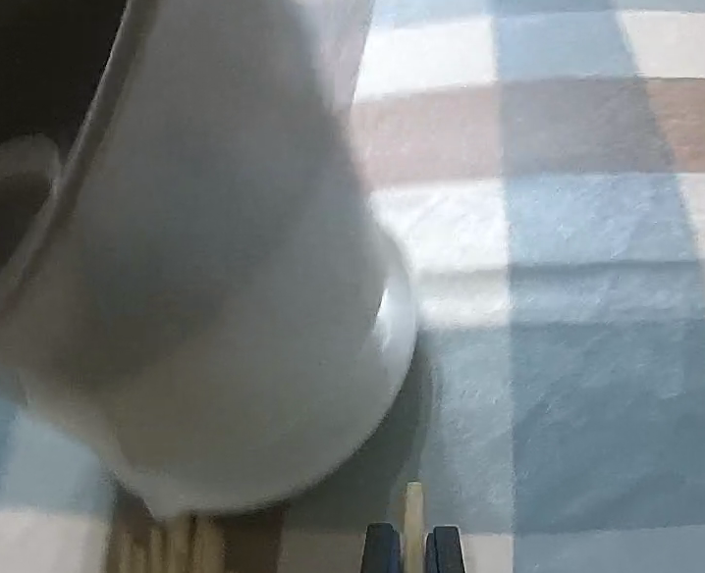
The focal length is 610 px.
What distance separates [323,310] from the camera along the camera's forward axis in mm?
140

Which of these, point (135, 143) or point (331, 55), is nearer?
point (135, 143)

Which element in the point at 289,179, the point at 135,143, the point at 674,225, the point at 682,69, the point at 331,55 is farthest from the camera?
the point at 331,55

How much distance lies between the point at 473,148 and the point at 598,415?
118mm

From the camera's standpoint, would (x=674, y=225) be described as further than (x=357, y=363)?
Yes

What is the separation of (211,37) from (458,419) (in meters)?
0.12

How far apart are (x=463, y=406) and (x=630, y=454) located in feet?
0.16

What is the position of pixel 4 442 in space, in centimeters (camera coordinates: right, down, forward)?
(-14.2, 5.6, 20.9)

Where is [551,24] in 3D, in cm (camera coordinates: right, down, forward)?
(9.5, -13.6, 27.3)

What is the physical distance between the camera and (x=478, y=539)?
0.14 metres

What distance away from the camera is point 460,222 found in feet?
0.68

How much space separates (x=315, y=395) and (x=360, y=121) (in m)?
0.15

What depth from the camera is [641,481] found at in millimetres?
139

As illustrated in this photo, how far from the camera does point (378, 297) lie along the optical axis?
0.16m

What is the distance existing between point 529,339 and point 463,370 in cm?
2.2

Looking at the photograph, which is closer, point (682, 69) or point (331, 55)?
point (682, 69)

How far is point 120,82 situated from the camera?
8.3 cm

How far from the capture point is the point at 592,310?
0.566 feet

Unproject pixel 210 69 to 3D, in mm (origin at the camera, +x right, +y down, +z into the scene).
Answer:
(-24, -36, 94)

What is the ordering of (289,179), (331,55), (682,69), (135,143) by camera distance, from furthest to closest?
(331,55) → (682,69) → (289,179) → (135,143)

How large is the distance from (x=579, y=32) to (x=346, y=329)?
0.21 m

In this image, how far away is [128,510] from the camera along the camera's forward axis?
0.576ft

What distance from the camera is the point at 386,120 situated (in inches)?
9.91
